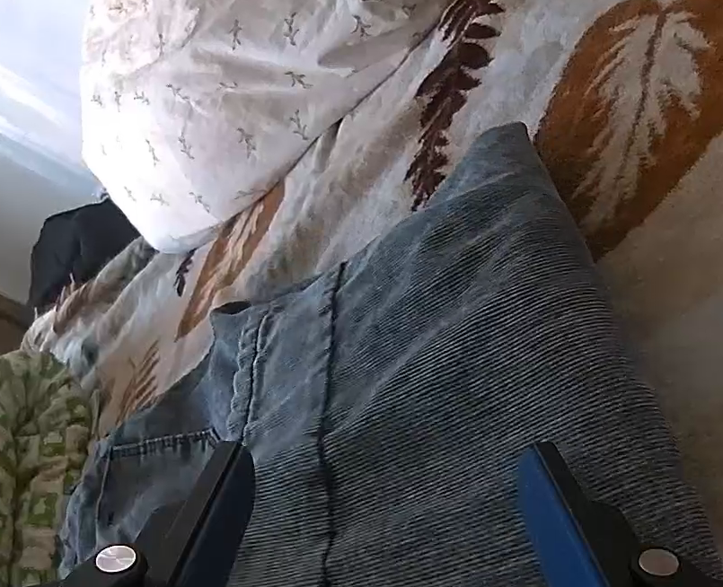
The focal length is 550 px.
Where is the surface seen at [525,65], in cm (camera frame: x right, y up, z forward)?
(8.4, 11.8, 25.9)

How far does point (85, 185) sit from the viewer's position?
102.1 centimetres

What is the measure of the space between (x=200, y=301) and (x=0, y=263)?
3.496 feet

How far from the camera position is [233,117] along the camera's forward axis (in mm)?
421

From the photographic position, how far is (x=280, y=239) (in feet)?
1.319

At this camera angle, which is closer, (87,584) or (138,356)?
(87,584)

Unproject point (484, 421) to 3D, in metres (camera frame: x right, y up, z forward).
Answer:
(0.032, -0.034, 0.140)

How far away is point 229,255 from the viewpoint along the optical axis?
0.477 meters

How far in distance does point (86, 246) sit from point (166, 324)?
225 millimetres

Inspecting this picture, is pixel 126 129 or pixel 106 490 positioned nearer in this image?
pixel 106 490

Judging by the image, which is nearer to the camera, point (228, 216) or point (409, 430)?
point (409, 430)

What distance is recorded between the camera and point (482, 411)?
142 millimetres

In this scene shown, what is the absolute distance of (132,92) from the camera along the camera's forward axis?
45.3cm

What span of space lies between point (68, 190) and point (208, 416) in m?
0.922

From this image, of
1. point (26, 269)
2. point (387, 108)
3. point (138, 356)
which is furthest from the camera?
point (26, 269)

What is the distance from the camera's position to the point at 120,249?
645mm

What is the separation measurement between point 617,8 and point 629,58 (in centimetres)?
4.2

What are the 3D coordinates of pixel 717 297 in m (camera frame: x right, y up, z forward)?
(0.107, -0.001, 0.141)

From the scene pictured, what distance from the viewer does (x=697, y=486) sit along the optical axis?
12.2 cm

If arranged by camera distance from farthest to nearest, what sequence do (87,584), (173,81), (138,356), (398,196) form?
(138,356) > (173,81) > (398,196) > (87,584)

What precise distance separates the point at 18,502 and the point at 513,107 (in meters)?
0.612

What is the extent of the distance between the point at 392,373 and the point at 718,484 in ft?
0.342

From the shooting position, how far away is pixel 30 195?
103.6 centimetres
